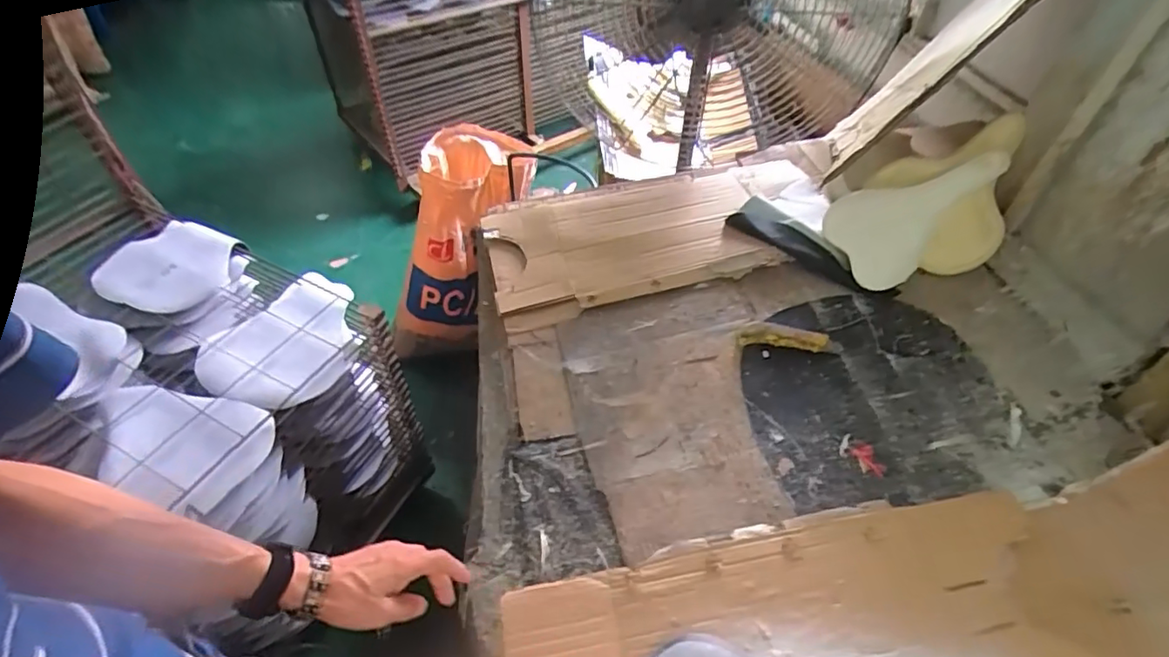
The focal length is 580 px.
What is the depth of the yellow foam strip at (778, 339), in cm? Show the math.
Edge pixels: (736, 334), (831, 340)
Actual span ≈ 13.7 cm
Span in pixels = √((831 - 736)² + (340 - 334)²) = 95 px
Distance from the camera = focal length × actual span / span in pixels = 580 × 13.7 / 95 = 83.6 cm
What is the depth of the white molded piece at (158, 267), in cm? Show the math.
Edge pixels: (107, 300), (232, 237)
Actual span ≈ 27.1 cm
Span in pixels = √((232 - 107)² + (300 - 237)²) = 140 px
Distance from the camera = focal length × actual span / span in pixels = 580 × 27.1 / 140 = 112.3 cm
